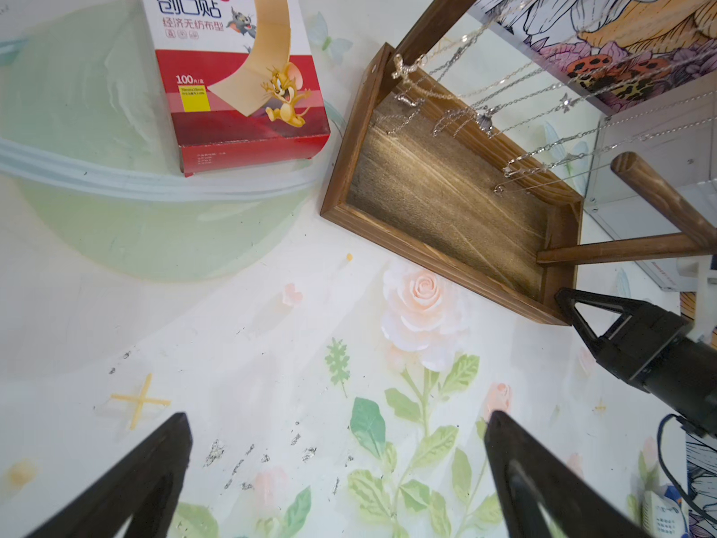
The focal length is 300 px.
the red-and-white cardboard plaster box @ <242, 93> depth from viewpoint: 19.1 cm
camera depth of the spot at <395, 443>: 27.8 cm
distance from the spot at <628, 463> to the red-and-white cardboard plaster box @ <242, 93>: 63.4 cm
estimated depth of the spot at <337, 484>: 25.0 cm
closer: the spot at <344, 98> or the spot at <628, 463>: The spot at <344, 98>
